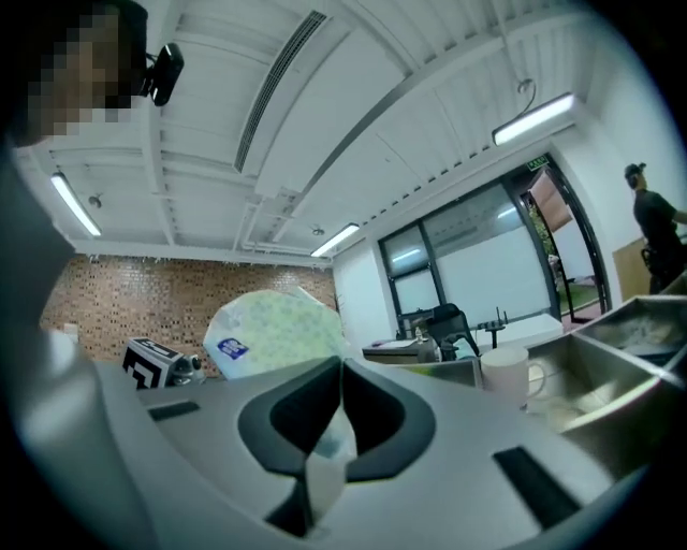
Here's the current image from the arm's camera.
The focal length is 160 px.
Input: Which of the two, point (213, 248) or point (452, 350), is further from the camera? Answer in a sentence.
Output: Looking at point (213, 248) and point (452, 350), the one further back is point (213, 248).
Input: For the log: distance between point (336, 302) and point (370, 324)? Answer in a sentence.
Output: The 3D distance between point (336, 302) and point (370, 324) comes to 1.11 meters.
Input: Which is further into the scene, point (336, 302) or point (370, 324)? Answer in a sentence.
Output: For point (336, 302) versus point (370, 324), the deeper object is point (336, 302).
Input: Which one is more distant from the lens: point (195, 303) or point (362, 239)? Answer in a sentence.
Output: Comparing point (362, 239) and point (195, 303), the more distant object is point (362, 239).
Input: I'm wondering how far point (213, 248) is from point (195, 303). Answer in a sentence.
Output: The 3D distance between point (195, 303) and point (213, 248) comes to 1.07 meters.
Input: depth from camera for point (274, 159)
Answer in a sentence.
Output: The depth of point (274, 159) is 1.23 meters.
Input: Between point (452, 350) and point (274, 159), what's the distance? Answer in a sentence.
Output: The real-world distance between point (452, 350) and point (274, 159) is approximately 2.32 meters.
